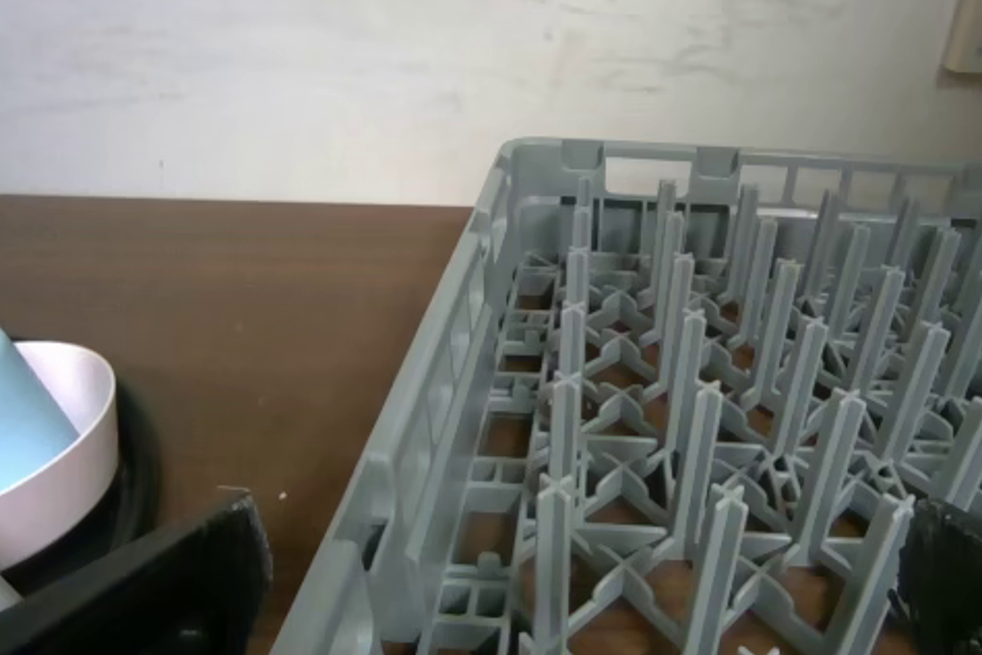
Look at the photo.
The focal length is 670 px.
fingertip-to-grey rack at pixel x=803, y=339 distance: 22.4 centimeters
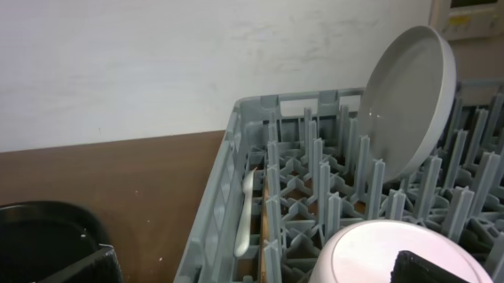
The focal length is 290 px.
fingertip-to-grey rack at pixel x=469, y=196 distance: 22.3 centimeters
